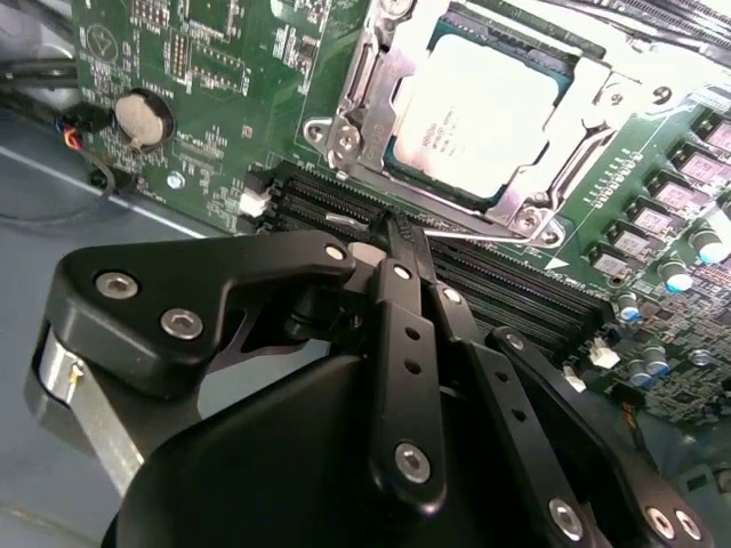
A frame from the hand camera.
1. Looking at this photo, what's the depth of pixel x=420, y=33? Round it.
Its depth is about 13 cm.
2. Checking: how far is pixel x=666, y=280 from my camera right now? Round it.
The depth is 16 cm.
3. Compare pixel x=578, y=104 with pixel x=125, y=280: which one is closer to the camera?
It's pixel x=125, y=280.
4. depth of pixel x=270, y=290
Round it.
It's roughly 10 cm from the lens.
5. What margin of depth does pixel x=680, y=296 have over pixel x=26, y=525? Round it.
It's 6 cm deeper.
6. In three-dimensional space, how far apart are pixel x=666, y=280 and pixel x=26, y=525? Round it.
approx 21 cm
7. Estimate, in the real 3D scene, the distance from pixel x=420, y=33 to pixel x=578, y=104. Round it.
About 5 cm apart.
